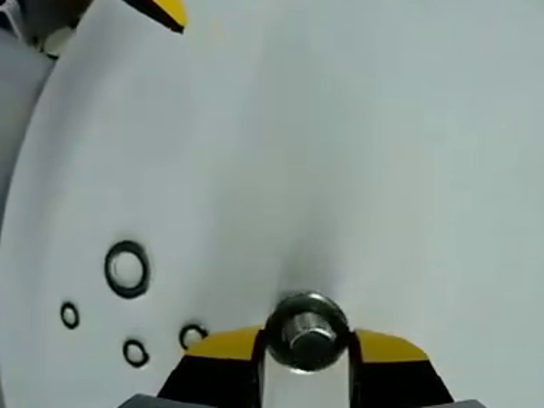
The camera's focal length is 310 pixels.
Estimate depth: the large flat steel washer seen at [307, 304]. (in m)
0.124 m
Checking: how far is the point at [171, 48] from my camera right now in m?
0.197 m
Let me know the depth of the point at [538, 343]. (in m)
0.143 m
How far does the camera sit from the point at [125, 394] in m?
0.154 m
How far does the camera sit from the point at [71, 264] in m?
0.172 m
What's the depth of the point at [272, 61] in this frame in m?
0.189 m
